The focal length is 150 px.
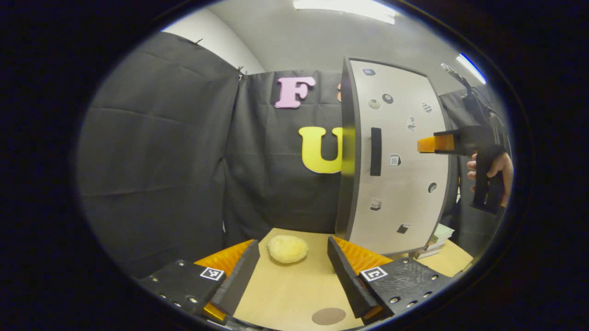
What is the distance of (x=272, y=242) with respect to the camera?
579mm

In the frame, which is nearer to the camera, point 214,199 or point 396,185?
point 396,185

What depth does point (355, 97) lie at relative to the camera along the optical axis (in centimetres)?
41.3

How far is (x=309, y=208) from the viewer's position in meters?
0.88

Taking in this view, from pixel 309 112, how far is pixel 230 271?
0.97 meters

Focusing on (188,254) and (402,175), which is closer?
(402,175)

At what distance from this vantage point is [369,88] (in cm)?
39.3

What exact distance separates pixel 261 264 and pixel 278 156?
705 mm

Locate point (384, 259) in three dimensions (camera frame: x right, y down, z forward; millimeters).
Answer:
(73, 84, 80)

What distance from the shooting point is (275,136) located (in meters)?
0.92

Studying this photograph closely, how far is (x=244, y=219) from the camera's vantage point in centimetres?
96.4

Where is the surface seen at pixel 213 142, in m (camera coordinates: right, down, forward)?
(-0.535, -0.195, 0.857)

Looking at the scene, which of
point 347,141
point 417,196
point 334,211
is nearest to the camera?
point 417,196

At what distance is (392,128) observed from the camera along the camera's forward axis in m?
0.38

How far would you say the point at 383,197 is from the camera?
404mm

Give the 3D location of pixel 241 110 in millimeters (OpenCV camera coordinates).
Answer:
(-391, -494, 963)

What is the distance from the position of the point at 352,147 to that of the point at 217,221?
97.9cm

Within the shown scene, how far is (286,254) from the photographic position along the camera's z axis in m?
0.54

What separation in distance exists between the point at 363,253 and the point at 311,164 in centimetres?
77.6

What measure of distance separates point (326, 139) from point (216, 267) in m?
0.87

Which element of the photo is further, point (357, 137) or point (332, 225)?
point (332, 225)

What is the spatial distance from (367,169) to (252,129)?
80.5 centimetres

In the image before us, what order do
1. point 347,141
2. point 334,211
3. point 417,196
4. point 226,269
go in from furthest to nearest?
point 334,211, point 347,141, point 417,196, point 226,269
